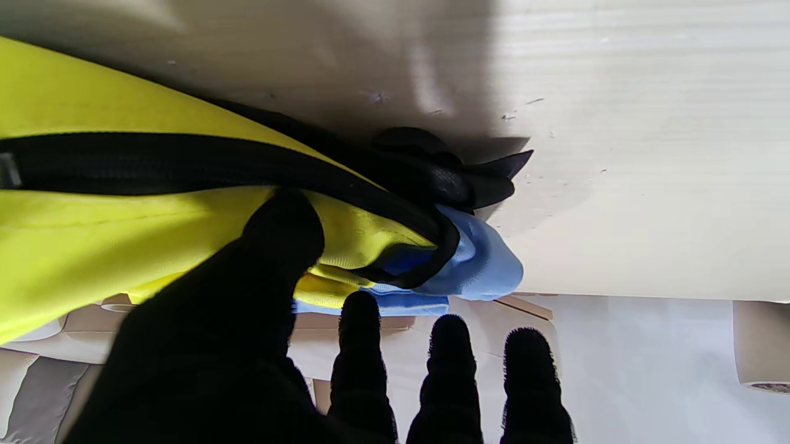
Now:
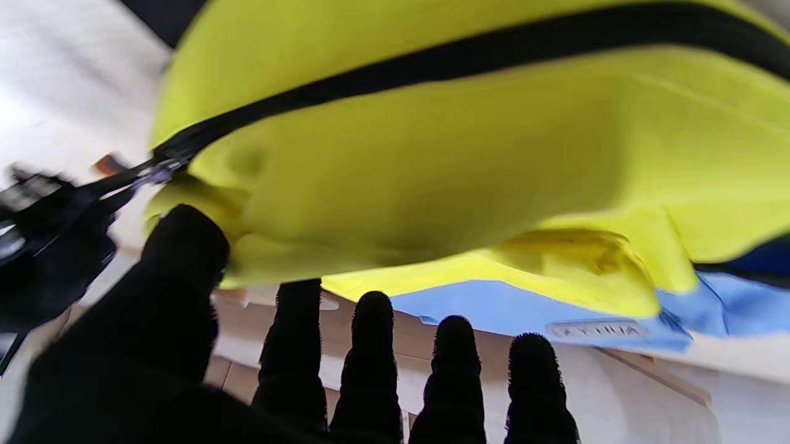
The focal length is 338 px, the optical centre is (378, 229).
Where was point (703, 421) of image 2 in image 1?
[548, 334]
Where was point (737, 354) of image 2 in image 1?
[551, 284]
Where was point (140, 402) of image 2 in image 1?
on the gripper
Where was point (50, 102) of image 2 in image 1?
out of view
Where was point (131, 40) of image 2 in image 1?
out of view
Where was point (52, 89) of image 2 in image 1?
out of view
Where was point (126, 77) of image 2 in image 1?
out of view
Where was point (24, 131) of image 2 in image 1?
out of view
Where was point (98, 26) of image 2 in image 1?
out of view
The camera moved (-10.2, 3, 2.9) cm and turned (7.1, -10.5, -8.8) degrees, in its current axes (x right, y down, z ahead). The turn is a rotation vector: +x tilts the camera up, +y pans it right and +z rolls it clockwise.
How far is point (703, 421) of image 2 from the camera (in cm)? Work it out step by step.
Same point in image 1: (548, 334)
Lens distortion: too large to triangulate
Estimated depth ≈ 47.1 cm
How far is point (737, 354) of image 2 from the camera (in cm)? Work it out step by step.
Same point in image 1: (551, 284)
Lens distortion: too large to triangulate
Estimated depth ≈ 36.4 cm
